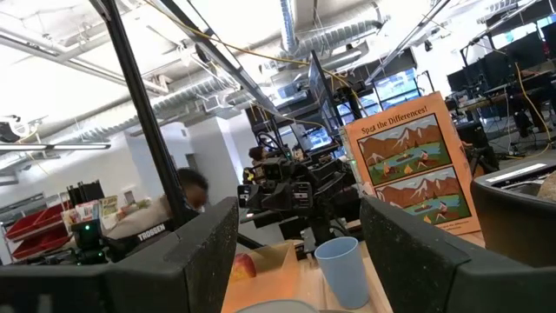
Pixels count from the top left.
**Question:** Which is farther out, pixel column 16, row 77 or pixel column 342, row 249? Tell me briefly.
**Answer:** pixel column 16, row 77

**Question:** Which one is closer to the lens, pixel column 500, row 106 or pixel column 554, row 261, in this image? Tell me briefly.
**Answer:** Should be pixel column 554, row 261.

**Question:** Which of pixel column 174, row 110 and pixel column 263, row 267 is at the front, depth-wise? Tell me briefly.
**Answer:** Looks like pixel column 263, row 267.

**Question:** Are the camera and pixel column 136, row 167 more than 10 m apart? Return a boolean.
**Answer:** false

**Question:** Quick check: how far is pixel column 16, row 77 from pixel column 263, row 267 (m)? Tell me briefly.
**Answer:** Best guess: 3.87 m.

